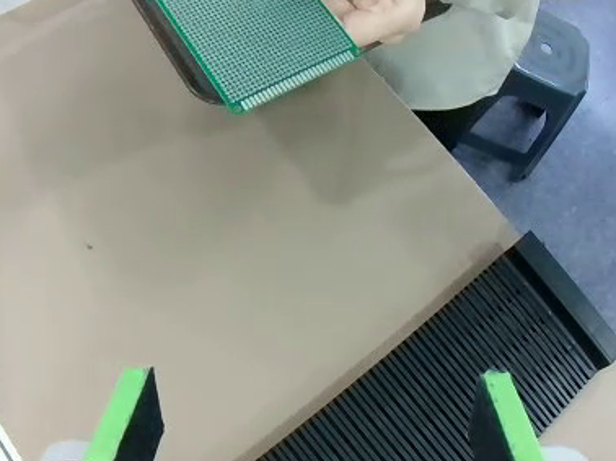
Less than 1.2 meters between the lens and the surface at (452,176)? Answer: yes
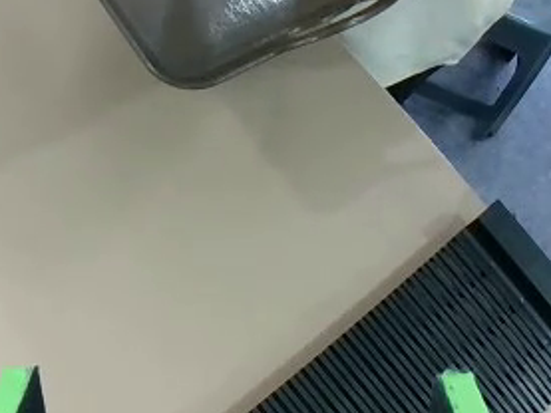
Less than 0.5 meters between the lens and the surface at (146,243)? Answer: no
